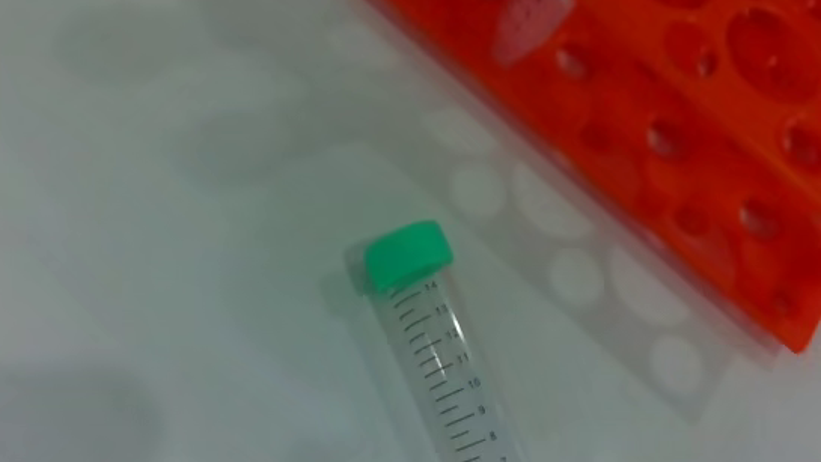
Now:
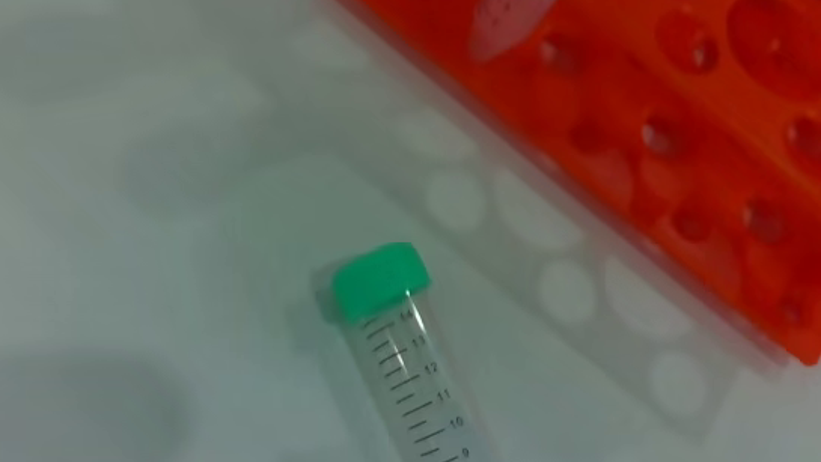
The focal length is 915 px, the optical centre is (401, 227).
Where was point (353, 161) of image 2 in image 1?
[383, 151]
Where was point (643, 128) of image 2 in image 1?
[649, 131]
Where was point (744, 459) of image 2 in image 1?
[736, 437]
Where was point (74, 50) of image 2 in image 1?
[137, 41]
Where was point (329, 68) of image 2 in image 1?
[363, 66]
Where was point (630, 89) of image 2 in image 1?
[638, 95]
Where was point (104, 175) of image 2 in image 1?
[162, 153]
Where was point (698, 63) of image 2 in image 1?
[700, 68]
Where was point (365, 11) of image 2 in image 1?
[397, 16]
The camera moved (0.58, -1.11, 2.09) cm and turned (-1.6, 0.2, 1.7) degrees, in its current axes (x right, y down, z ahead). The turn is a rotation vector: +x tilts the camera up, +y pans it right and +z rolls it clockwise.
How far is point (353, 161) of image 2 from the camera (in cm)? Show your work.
In image 1: (383, 151)
Lens distortion: small
Corrected for the turn = (383, 151) rotated by (1.6, -0.2, -1.7) degrees = (377, 126)
Parallax in y = 126 - 161 = -35 px
Pixels from centre = 126 - 227 = -101 px
Depth = (focal length * move down - pixels from centre * move ahead) / parallax = (915 * (-1.11) - (-101) * 2.09) / (-35) = (-1015.65 - (-211.09)) / (-35) = -804.56 / (-35) = 23.0 cm
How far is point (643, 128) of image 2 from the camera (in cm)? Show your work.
In image 1: (649, 131)
Lens distortion: small
Corrected for the turn = (649, 131) rotated by (1.6, -0.2, -1.7) degrees = (643, 98)
Parallax in y = 98 - 128 = -30 px
Pixels from centre = 98 - 227 = -129 px
Depth = (focal length * move down - pixels from centre * move ahead) / parallax = (915 * (-1.11) - (-129) * 2.09) / (-30) = (-1015.65 - (-269.61)) / (-30) = -746.04 / (-30) = 24.9 cm
